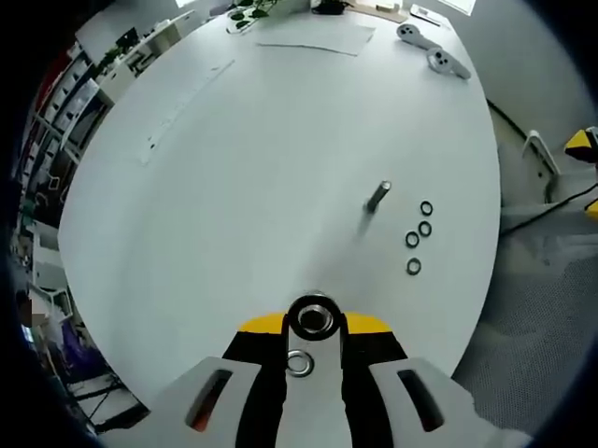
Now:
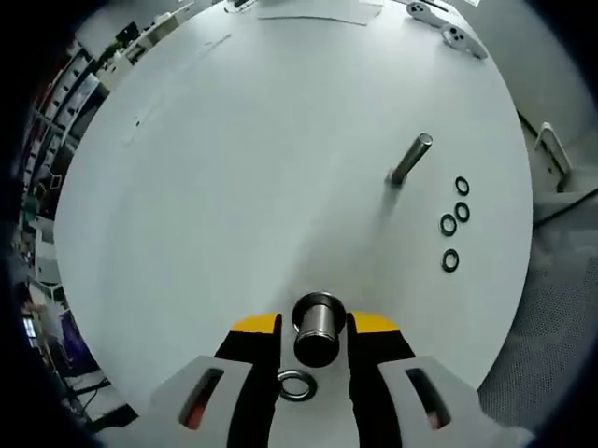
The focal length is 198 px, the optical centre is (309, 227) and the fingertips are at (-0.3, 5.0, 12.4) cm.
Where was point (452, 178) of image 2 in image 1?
[418, 202]
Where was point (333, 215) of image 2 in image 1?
[324, 233]
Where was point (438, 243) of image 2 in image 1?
[403, 253]
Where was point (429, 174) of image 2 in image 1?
[398, 198]
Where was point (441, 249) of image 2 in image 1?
[405, 258]
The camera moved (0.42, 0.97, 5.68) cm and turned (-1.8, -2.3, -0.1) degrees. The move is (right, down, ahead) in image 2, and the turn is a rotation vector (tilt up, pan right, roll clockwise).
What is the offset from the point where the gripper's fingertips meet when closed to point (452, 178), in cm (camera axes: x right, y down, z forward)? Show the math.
In image 1: (418, 202)
Lens distortion: too large to triangulate
Depth by eye ≈ 14.4 cm
Right of the camera ≈ 13.2 cm
Down from the camera ≈ -4.5 cm
Offset = (right, down, depth) − fingertips = (13.2, -4.5, 14.4) − (-0.3, 5.0, 12.4) = (13.5, -9.5, 2.0) cm
If I closed now, would that point be between the fingertips? no
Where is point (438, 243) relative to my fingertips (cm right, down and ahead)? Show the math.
In image 1: (403, 253)
Lens distortion: too large to triangulate
Depth by eye ≈ 13.7 cm
Right of the camera ≈ 10.5 cm
Down from the camera ≈ 1.2 cm
Offset = (right, down, depth) − fingertips = (10.5, 1.2, 13.7) − (-0.3, 5.0, 12.4) = (10.8, -3.8, 1.3) cm
If I closed now, would that point be between the fingertips? no
